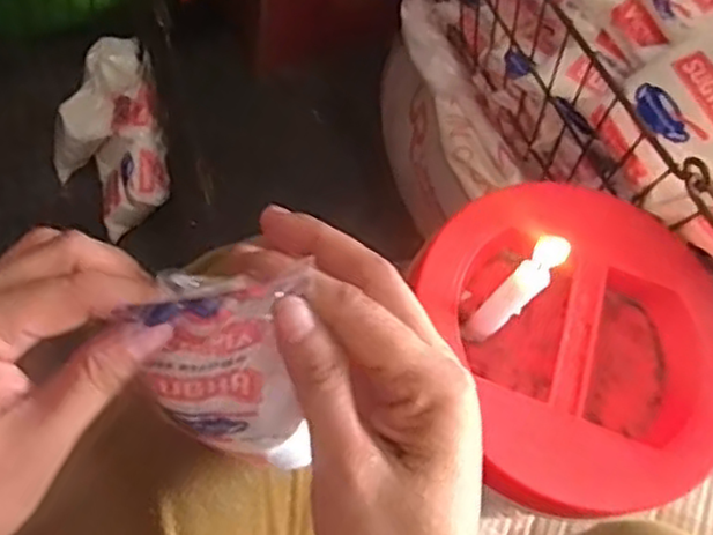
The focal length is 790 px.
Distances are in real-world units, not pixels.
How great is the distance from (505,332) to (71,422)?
0.814 ft

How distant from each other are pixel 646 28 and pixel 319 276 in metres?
0.337

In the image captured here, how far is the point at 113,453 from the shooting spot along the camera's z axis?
0.377m

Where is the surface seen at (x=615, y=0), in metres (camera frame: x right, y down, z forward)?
(0.158, -0.168, 0.502)

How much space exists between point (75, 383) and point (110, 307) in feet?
0.081

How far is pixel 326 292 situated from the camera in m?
0.247

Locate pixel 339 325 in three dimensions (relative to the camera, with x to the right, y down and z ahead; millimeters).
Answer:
(-7, 17, 248)

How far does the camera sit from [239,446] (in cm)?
31.0

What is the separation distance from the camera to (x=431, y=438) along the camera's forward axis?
0.244 meters

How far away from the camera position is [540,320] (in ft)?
1.407

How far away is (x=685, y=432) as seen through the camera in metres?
0.409

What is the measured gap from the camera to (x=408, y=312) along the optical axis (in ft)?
0.885

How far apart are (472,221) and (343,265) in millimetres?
154

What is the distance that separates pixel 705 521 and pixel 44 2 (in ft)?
2.511

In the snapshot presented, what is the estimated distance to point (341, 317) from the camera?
24.8cm

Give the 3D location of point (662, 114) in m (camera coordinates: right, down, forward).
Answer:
(0.162, -0.084, 0.445)

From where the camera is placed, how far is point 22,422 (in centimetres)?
23.3
